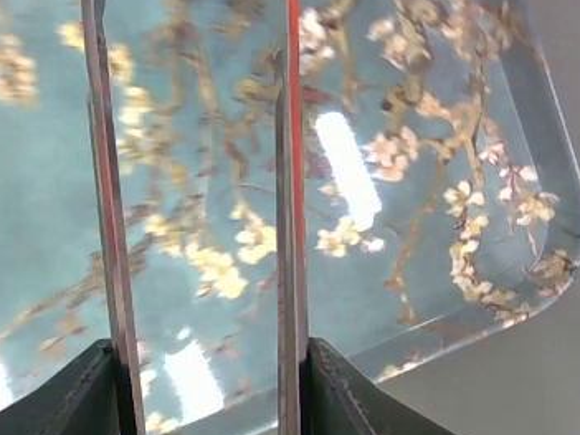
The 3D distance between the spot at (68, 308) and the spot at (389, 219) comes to 16 cm.
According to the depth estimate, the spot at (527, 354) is 33 cm from the camera.
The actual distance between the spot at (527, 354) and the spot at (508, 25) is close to 16 cm.
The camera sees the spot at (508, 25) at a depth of 32 cm.
